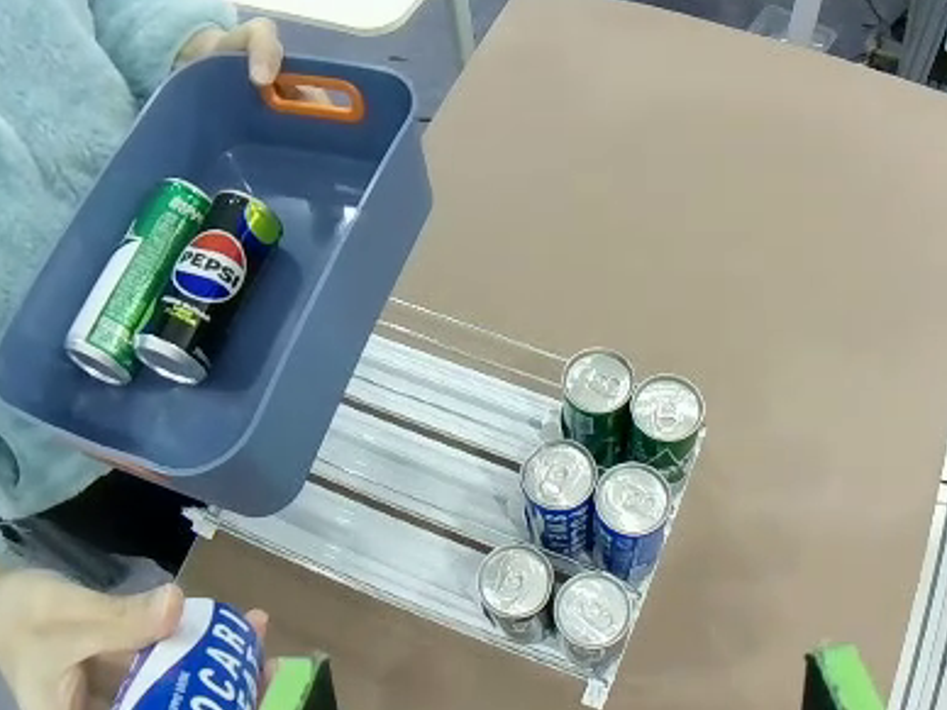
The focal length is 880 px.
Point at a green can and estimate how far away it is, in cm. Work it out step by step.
Position in the image: (599, 376)
Edge pixels: (563, 404), (628, 411)
Size in the image = sqrt((628 - 563)^2 + (411 - 404)^2) = 65 px
Physical size ≈ 4.6 cm
Depth = focal length * physical size / size in the image = 880 * 4.6 / 65 = 62.3 cm
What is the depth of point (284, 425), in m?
0.451
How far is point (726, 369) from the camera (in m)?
0.782
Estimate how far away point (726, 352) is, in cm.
78.9
